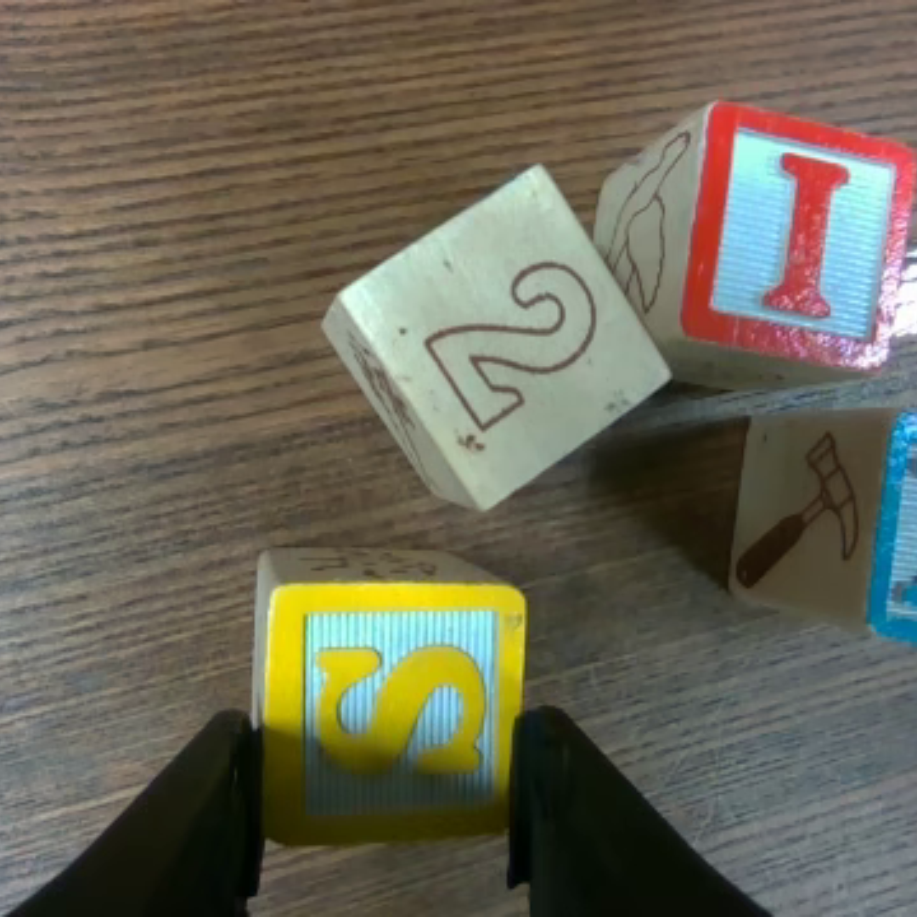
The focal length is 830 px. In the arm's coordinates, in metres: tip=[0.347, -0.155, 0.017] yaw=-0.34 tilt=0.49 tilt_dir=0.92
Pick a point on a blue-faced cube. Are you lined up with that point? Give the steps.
Blue-faced cube: pixel (905, 508)
Going straight down, the gripper lands at: (388, 753)
Gap right in the image ~ 0.065 m
Gap up in the image ~ 0.028 m
Image right, in the arm's axes = (cos(yaw), sin(yaw)) = (cos(-0.34), sin(-0.34)) = (0.943, -0.333)
Image up, in the arm's axes = (-sin(yaw), cos(yaw)) = (0.333, 0.943)
Move = gap right * image right + gap up * image up = 0.065 * (0.943, -0.333) + 0.028 * (0.333, 0.943) = (0.071, 0.005) m
Goal = tip + move = (0.347, -0.155) + (0.071, 0.005) = (0.418, -0.150) m
Distance to move = sqrt(0.071**2 + 0.005**2) = 0.071 m
Lined up (within 0.02 m)? 0.071 >= 0.02, so no
